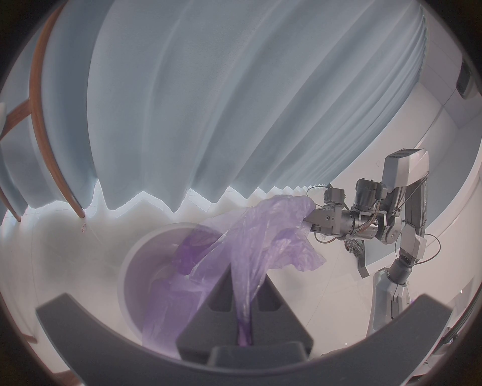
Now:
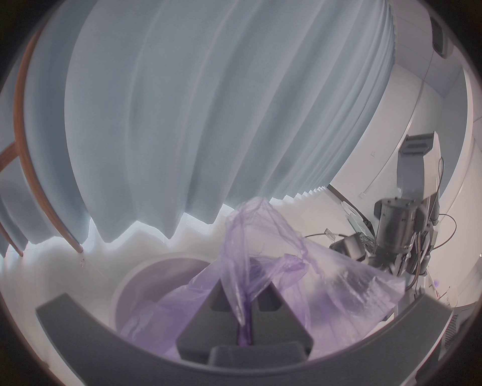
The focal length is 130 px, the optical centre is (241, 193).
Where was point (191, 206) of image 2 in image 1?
[198, 183]
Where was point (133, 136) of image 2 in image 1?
[154, 108]
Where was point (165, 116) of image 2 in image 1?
[191, 94]
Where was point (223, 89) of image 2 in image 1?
[249, 76]
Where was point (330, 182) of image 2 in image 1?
[331, 181]
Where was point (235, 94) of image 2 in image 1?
[261, 83]
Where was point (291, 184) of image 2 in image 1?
[295, 175]
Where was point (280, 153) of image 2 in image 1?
[290, 145]
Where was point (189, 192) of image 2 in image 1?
[199, 169]
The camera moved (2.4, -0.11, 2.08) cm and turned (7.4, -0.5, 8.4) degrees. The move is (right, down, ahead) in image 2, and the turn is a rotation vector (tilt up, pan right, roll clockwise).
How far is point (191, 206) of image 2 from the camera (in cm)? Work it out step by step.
Match in image 1: (198, 183)
Lens distortion: small
Without the rotation = (198, 183) rotated by (-7.4, 0.5, -8.4) degrees = (199, 206)
Shift in x = 199 − 191 = 8 px, too small to triangulate
Depth ≈ 41.6 cm
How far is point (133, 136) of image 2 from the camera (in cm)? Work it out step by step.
Match in image 1: (154, 108)
Lens distortion: too large to triangulate
Depth ≈ 20.6 cm
